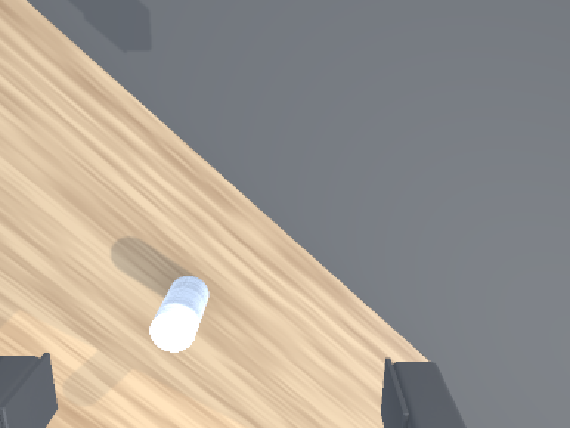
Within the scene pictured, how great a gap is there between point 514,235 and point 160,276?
0.204 metres

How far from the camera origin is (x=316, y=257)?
0.925 feet

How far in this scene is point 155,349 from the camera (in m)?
0.301

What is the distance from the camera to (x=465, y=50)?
0.807 ft

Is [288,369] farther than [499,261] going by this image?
Yes

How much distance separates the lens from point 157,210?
0.274 metres

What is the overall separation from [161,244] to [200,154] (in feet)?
0.187

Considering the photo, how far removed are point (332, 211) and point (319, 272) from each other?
0.121 ft

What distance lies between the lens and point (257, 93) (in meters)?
0.254

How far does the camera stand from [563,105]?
0.831ft

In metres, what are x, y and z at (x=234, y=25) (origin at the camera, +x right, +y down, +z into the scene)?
(-0.025, -0.094, 0.244)

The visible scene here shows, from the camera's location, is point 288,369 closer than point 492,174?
No

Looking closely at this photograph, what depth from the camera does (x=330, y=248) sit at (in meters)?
0.280

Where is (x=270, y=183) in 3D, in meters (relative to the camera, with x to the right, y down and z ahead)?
(-0.008, -0.017, 0.269)

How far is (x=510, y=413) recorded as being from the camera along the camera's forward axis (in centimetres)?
31.3

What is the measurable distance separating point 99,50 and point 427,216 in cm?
19.4
